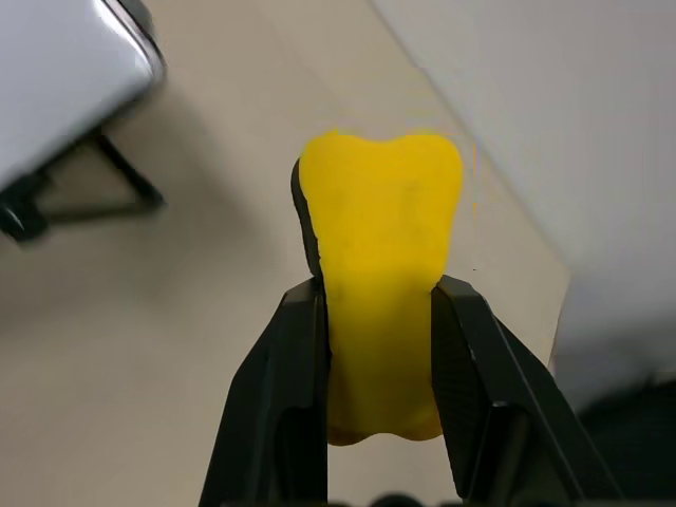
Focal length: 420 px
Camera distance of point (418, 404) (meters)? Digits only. 0.09
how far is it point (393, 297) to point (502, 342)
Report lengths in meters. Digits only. 0.02
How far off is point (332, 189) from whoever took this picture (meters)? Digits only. 0.09
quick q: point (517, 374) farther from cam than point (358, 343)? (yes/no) No.
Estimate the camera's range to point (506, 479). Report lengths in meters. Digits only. 0.06
